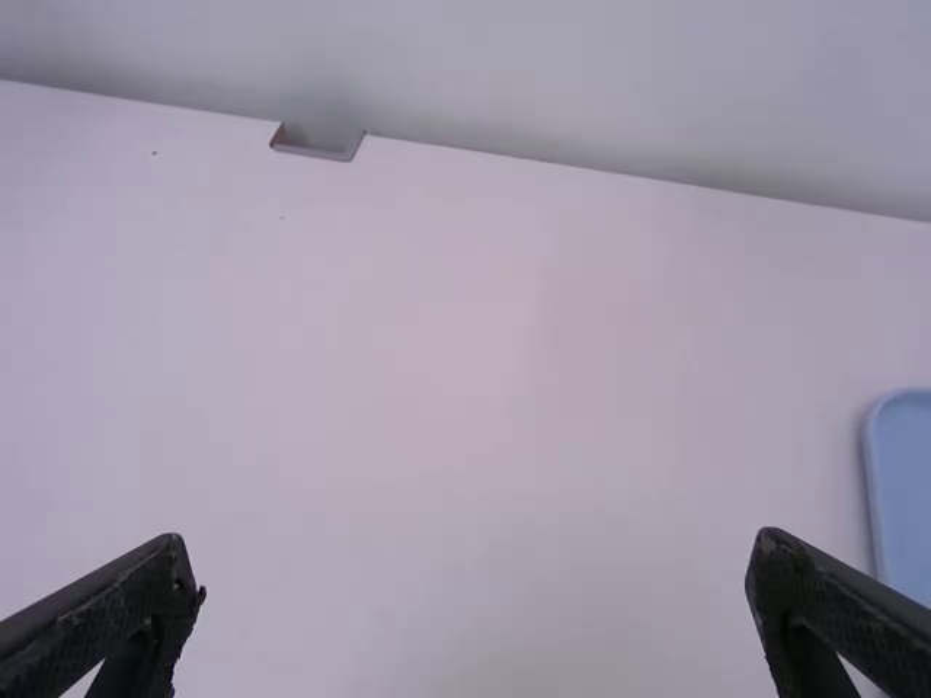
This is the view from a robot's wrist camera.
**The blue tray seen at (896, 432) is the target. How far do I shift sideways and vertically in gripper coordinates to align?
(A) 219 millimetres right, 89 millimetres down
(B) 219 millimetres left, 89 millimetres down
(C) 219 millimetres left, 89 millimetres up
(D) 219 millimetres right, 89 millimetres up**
(A)

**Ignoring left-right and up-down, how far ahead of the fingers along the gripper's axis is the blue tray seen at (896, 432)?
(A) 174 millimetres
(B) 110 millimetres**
(A)

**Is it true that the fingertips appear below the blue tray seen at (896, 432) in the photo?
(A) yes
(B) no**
(A)

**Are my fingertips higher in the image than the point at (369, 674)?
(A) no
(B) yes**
(B)

